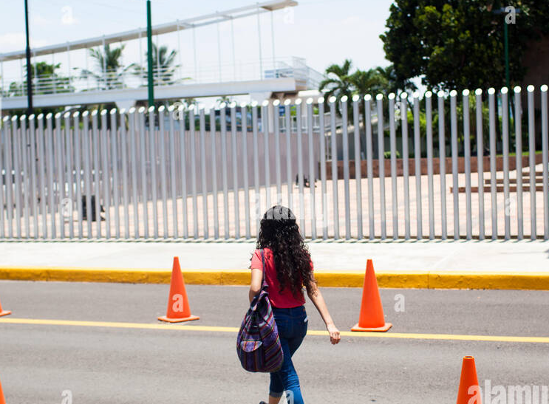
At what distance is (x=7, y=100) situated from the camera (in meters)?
49.8

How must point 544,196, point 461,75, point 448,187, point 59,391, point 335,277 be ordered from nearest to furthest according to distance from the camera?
point 59,391
point 335,277
point 544,196
point 448,187
point 461,75

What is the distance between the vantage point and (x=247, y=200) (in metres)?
15.4

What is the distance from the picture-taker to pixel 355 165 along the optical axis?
14656mm

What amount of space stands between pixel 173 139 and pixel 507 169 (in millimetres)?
6063

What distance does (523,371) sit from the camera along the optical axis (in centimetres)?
629

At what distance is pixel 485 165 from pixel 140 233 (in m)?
8.23

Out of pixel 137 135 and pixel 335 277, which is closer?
pixel 335 277

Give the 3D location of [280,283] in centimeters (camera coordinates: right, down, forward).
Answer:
(3, 47, 496)

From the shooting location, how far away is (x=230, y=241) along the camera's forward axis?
15.4 meters

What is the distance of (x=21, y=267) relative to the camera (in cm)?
1294

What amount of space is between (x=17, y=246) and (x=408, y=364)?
11340 mm

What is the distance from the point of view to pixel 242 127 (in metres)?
15.5

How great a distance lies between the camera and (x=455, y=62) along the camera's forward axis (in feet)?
131

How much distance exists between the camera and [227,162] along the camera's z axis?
51.8ft

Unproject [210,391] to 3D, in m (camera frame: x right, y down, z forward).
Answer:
(-0.46, 1.36, 6.11)

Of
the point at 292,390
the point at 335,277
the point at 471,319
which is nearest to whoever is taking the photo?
the point at 292,390

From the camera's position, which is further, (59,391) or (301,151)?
(301,151)

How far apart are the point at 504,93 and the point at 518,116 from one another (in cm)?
47

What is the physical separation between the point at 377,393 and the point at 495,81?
36444 mm

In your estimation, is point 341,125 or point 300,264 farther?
point 341,125

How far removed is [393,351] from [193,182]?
30.2 feet

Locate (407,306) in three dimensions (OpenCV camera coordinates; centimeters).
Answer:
(146, 114, 935)
